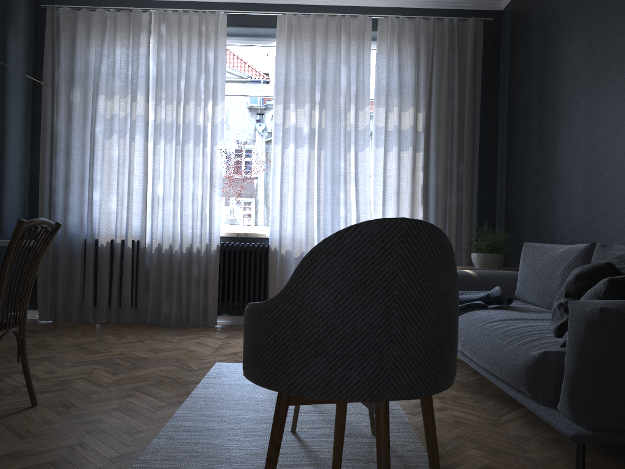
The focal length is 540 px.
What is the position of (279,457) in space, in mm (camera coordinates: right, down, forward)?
(-113, 739, 1870)

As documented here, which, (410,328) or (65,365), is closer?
(410,328)

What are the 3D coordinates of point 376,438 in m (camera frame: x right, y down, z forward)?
(0.16, 0.50, 1.38)

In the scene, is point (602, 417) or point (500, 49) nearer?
point (602, 417)

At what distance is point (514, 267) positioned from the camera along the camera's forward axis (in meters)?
4.50

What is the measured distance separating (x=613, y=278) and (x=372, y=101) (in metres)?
3.78

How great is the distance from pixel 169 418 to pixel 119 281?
2.80 metres

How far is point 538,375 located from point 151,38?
4.69 m

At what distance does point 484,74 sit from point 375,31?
42.4 inches

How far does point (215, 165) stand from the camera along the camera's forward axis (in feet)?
15.6

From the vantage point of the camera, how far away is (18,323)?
2248 millimetres

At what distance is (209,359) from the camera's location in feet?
11.2

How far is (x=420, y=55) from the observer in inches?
187

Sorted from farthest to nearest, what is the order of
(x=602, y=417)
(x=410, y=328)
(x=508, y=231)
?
(x=508, y=231), (x=602, y=417), (x=410, y=328)

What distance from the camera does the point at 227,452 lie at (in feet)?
6.21

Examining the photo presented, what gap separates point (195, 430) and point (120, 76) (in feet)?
12.1

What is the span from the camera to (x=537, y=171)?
4.10m

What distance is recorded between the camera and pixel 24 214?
193 inches

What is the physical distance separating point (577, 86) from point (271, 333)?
3047 millimetres

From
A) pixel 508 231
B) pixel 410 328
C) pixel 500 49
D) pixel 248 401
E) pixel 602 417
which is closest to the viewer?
pixel 410 328

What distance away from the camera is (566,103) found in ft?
12.0

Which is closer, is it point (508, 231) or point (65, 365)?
point (65, 365)

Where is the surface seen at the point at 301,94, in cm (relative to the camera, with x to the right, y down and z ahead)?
(-10, -130, 475)
